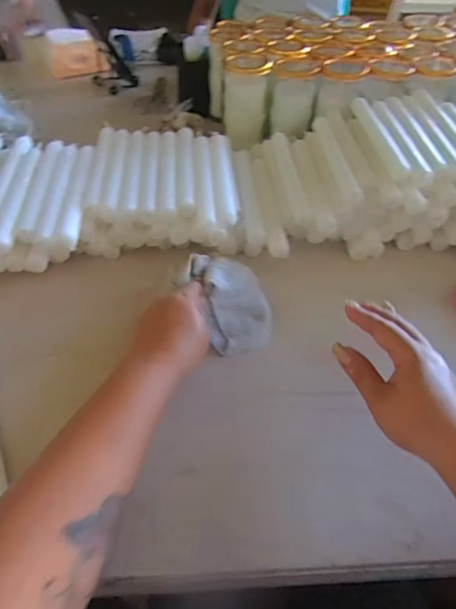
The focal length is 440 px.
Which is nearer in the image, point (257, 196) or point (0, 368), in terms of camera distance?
point (0, 368)

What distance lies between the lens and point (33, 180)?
55.7 centimetres

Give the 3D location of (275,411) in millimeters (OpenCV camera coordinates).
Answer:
(48, 107, 436)

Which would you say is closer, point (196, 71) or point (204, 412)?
point (204, 412)

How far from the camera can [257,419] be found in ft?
1.416

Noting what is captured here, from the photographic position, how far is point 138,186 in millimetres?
548

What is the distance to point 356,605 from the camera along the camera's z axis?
47.8 centimetres

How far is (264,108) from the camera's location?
0.708m

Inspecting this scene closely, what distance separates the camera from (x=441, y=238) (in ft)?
1.891

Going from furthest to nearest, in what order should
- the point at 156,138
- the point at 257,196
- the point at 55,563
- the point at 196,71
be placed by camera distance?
the point at 196,71 > the point at 156,138 > the point at 257,196 > the point at 55,563

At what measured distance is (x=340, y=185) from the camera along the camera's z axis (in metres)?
0.530

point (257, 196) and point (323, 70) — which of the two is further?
point (323, 70)

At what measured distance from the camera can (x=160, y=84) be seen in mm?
975

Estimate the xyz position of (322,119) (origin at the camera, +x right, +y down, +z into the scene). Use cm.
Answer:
(14.0, -27.5, 64.8)

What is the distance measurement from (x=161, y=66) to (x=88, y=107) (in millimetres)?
253

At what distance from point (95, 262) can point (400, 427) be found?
1.359ft

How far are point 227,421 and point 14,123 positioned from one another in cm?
66.3

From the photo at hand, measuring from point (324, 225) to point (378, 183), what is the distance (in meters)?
0.086

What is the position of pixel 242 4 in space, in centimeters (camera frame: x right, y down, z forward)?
(4.8, -96.9, 141.2)

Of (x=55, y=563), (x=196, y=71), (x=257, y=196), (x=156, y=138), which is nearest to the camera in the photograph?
(x=55, y=563)

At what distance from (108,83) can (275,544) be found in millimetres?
951

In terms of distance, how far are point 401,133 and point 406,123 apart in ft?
0.112

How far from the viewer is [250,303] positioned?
48.6 cm
